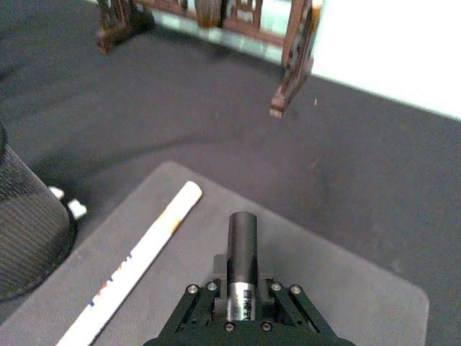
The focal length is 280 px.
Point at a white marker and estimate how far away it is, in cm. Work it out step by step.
Pixel: (114, 291)
Opposite edges: (123, 262), (140, 276)
Size in the image = √((140 - 123)² + (276 - 262)²) = 22 px
Real size ≈ 1.5 cm
Distance = focal length · real size / size in the image = 280 · 1.5 / 22 = 19.1 cm
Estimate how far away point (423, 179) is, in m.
0.252
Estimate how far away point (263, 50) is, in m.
0.376
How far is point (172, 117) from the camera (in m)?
0.300
